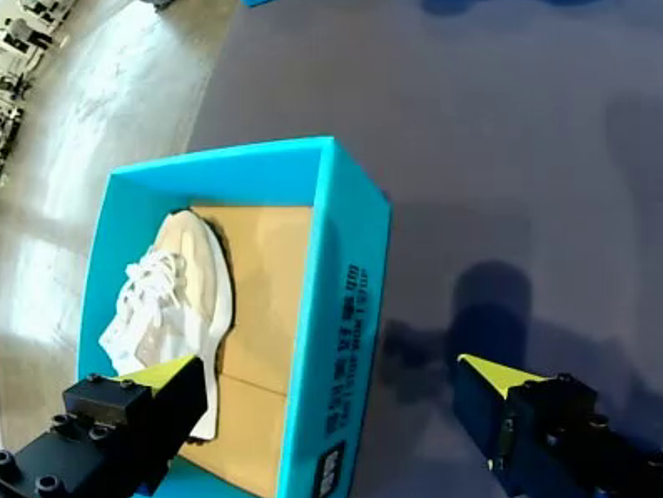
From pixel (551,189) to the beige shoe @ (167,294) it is 0.406 metres.
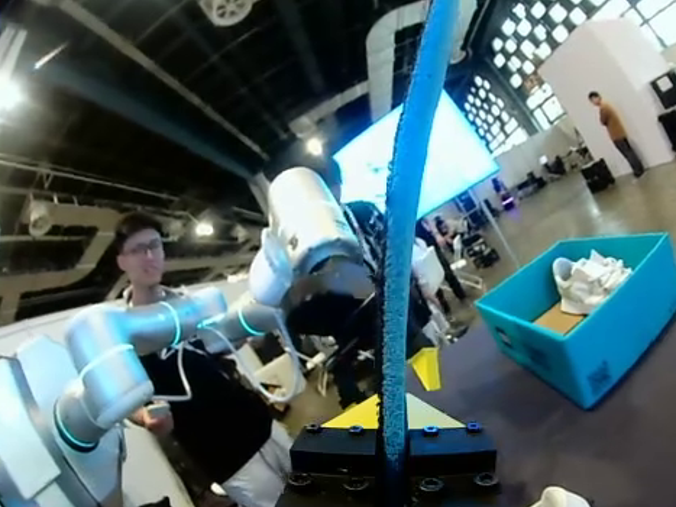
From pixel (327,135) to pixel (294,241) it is 6.599 metres.
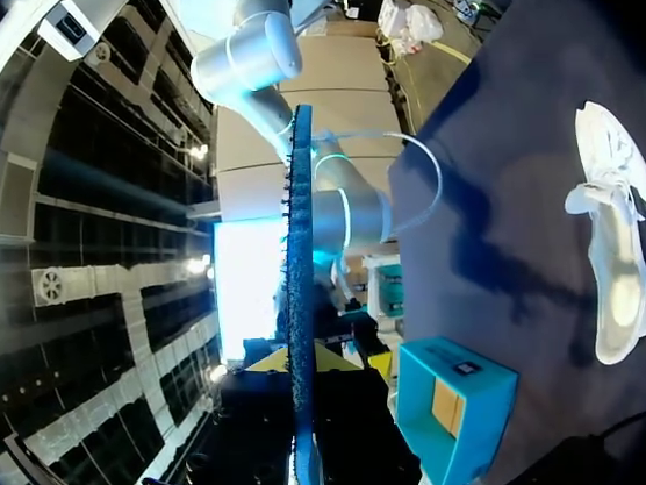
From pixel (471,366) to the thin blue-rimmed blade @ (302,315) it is 0.529 metres.
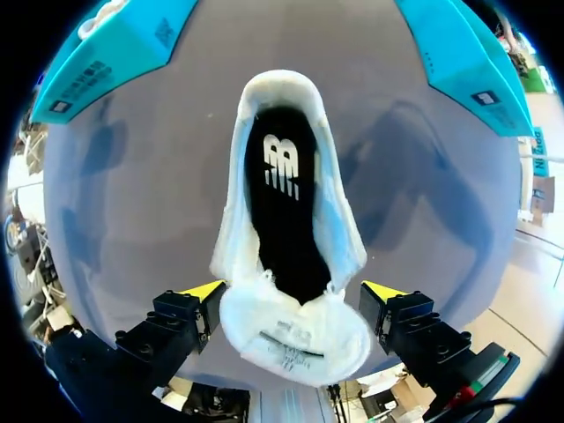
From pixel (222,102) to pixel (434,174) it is 0.310 metres.
